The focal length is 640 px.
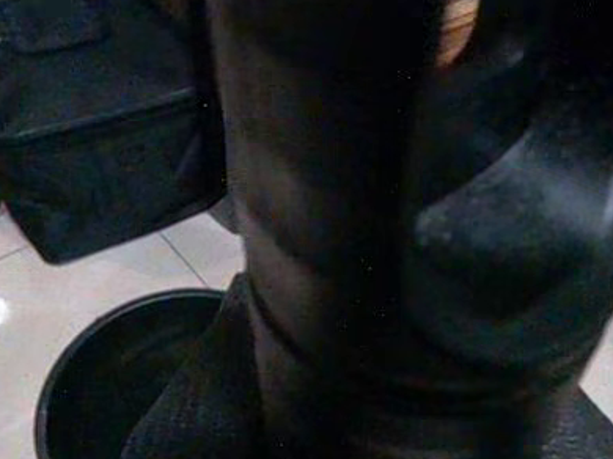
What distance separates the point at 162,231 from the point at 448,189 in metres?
1.074

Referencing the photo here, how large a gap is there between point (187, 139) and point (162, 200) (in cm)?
11.8

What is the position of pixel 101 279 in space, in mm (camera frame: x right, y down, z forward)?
(-324, 78, 1014)

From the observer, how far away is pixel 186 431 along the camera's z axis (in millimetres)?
60

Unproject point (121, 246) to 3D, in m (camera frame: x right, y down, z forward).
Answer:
(-0.308, 0.027, 1.069)

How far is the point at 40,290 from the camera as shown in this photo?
99.6cm

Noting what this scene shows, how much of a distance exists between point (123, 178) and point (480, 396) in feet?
3.201

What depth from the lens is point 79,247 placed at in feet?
3.373

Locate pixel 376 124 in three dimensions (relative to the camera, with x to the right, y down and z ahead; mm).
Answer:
(5, -8, 49)

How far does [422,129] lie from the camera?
0.049 meters

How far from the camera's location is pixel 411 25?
0.046 metres

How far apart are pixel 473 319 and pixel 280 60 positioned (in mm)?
28

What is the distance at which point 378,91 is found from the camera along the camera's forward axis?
0.048 metres

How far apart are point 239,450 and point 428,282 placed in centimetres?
2.3

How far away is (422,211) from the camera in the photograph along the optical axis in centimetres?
5.3

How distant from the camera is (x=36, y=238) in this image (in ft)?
3.299

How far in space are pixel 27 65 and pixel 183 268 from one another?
400 millimetres

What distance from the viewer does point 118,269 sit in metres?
1.031
